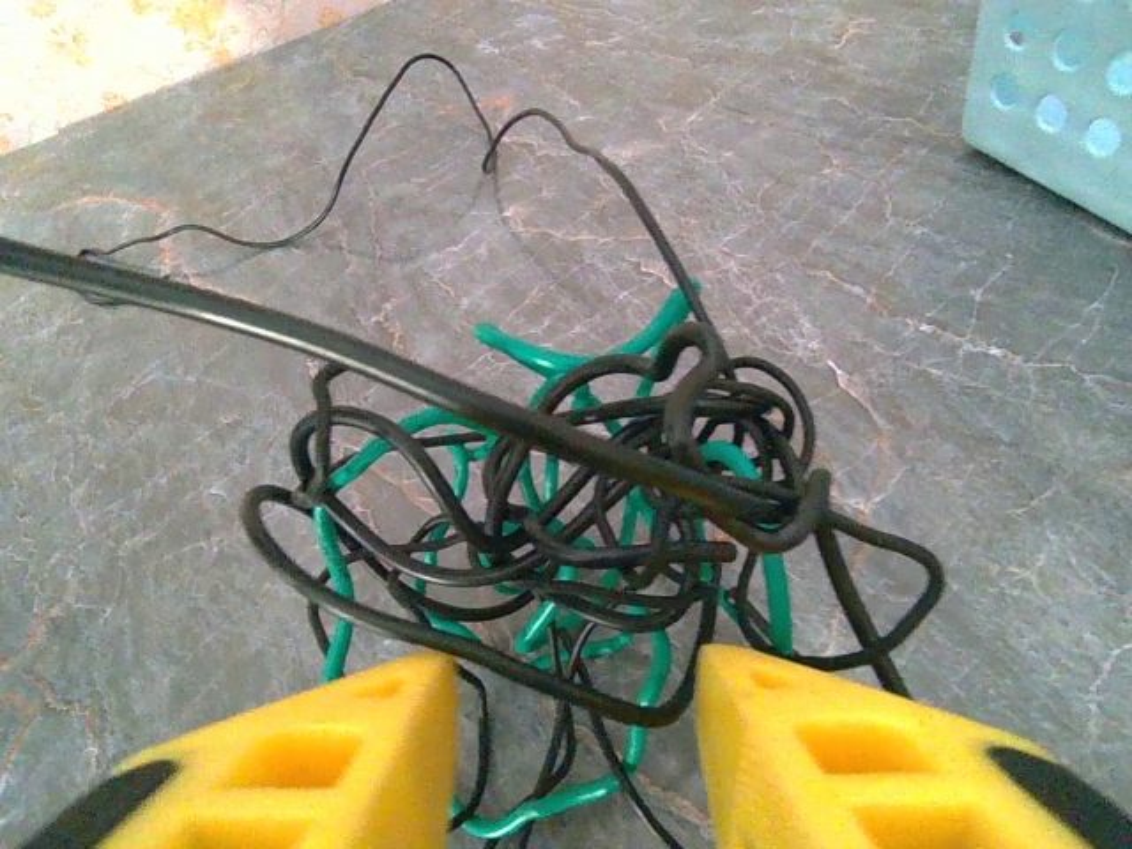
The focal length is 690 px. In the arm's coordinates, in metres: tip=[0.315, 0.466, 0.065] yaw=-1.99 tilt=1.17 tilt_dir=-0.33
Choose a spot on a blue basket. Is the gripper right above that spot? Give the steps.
Blue basket: pixel (1047, 110)
Where the gripper would land: (623, 756)
Offset right in the image ≈ 0.116 m
Offset up in the image ≈ 0.132 m
Image right, in the arm's axes = (cos(yaw), sin(yaw)) = (cos(-1.99), sin(-1.99)) = (-0.407, -0.913)
Image up, in the arm's axes = (-sin(yaw), cos(yaw)) = (0.913, -0.407)
Move = offset right * image right + offset up * image up = 0.116 * (-0.407, -0.913) + 0.132 * (0.913, -0.407) = (0.073, -0.160) m
New position = tip + move = (0.315, 0.466) + (0.073, -0.160) = (0.388, 0.306) m
Length of the move = sqrt(0.073^2 + (-0.160)^2) = 0.176 m
Lined up (within 0.02 m)? 0.176 >= 0.02, so no
